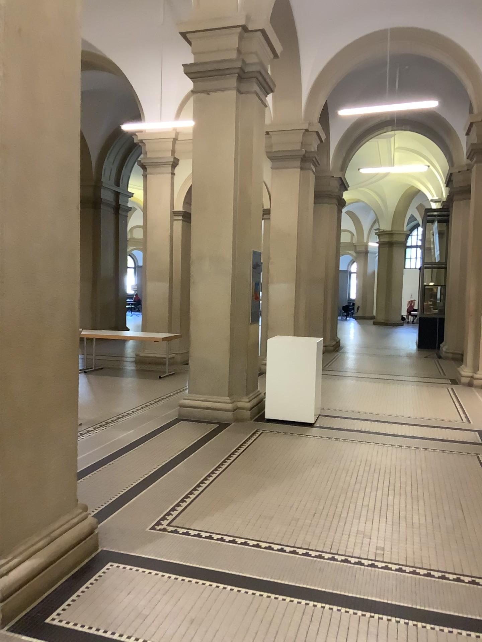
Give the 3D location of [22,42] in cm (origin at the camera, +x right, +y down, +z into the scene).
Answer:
(-104, -130, 255)

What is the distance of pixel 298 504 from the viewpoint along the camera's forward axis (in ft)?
12.8

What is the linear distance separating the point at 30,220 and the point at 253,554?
7.40 ft

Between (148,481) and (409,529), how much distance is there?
1.97m

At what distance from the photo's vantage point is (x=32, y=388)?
106 inches

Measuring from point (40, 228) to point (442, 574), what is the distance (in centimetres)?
287

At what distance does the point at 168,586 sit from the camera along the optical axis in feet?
9.20

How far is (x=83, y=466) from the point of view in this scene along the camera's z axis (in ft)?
14.5

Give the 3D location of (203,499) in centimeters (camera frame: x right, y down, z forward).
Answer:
(-27, 136, 393)

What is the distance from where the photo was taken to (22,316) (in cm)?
261

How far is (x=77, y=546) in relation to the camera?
9.82ft

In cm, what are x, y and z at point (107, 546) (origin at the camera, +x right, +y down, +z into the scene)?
(-79, 140, 320)

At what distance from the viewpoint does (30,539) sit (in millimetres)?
2682

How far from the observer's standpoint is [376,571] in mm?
2990

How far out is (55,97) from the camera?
277 cm
